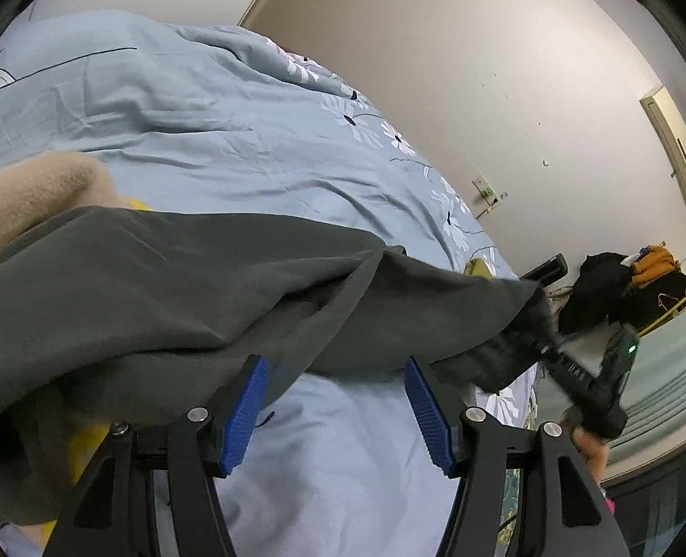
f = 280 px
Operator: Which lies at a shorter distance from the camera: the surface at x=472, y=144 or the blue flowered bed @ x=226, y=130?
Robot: The closer one is the blue flowered bed @ x=226, y=130.
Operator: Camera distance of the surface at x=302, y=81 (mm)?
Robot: It's 649 millimetres away.
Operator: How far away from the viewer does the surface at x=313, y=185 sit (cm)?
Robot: 38.5 centimetres, roughly.
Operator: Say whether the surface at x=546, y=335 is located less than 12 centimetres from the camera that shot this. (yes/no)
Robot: No
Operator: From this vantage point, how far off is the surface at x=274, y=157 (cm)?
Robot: I'd estimate 39.3 centimetres.
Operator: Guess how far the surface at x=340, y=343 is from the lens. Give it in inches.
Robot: Somewhere near 8.7 inches.
